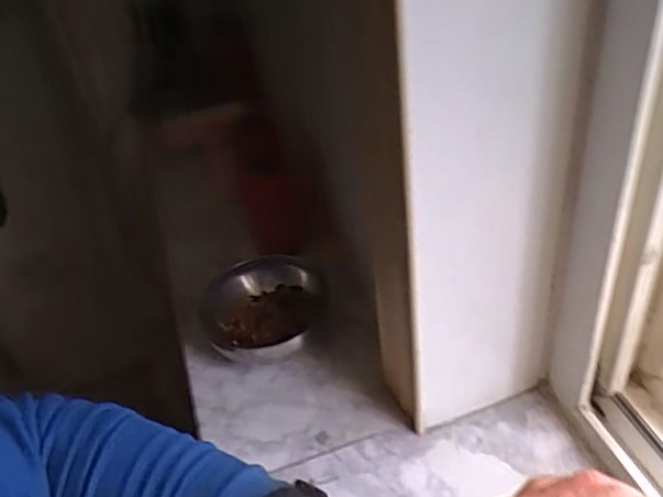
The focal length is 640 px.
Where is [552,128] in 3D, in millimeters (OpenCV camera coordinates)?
(119, -65, 346)

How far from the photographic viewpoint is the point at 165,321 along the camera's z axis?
4.324 ft

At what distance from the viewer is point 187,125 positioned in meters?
0.851

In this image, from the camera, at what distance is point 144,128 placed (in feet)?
2.806

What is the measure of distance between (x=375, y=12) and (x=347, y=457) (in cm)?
36.6

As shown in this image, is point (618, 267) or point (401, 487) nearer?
point (618, 267)

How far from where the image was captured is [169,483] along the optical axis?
1.043 feet

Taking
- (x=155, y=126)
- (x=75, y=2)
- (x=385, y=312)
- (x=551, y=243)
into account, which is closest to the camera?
(x=551, y=243)

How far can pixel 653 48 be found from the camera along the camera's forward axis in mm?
289

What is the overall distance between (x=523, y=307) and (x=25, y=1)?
67.8 centimetres

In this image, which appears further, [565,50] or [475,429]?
[475,429]

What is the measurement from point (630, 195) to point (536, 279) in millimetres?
97

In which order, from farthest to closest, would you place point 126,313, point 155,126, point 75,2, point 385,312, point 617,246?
point 126,313, point 155,126, point 75,2, point 385,312, point 617,246

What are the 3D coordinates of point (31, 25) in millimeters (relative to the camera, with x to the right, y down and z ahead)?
(-368, -273, 789)

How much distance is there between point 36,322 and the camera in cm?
141.4

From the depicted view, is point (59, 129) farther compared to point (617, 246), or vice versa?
point (59, 129)

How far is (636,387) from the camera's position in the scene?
19.27 inches

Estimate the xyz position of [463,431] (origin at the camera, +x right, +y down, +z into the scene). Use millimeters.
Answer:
(97, 134, 472)

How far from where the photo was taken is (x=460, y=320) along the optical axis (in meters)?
0.432

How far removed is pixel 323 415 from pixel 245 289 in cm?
13.5

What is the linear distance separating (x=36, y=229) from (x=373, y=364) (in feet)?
3.229

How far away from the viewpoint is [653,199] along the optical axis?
35.0 cm

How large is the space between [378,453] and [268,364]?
11.7 centimetres
